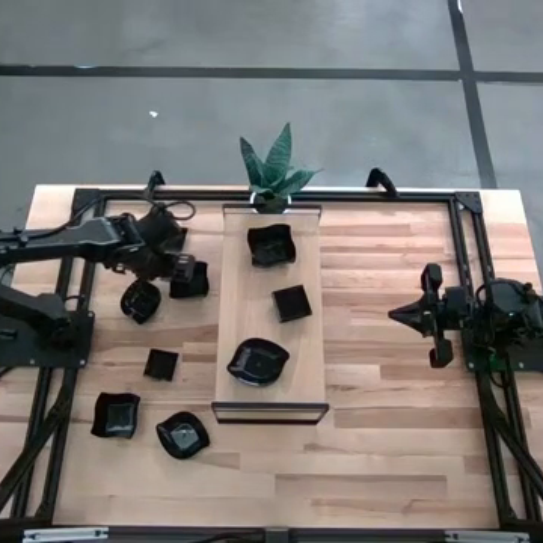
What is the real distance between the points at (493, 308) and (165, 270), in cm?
62.3
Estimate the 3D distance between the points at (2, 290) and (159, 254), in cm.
29.4
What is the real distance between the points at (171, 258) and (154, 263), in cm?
4.6
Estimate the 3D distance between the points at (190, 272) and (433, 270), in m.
0.469
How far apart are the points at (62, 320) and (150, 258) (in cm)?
20.1
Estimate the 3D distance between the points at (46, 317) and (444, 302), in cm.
72.8
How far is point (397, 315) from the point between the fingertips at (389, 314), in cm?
1.5
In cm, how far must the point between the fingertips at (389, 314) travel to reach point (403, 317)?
2.6
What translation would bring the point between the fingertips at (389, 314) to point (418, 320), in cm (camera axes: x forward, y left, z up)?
-2.2, -4.6, -0.9
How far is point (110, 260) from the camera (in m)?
0.837
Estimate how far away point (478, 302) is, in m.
0.867
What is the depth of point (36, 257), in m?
0.745
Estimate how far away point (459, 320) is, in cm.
80.5
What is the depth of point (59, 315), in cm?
89.7
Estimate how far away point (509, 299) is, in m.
0.785
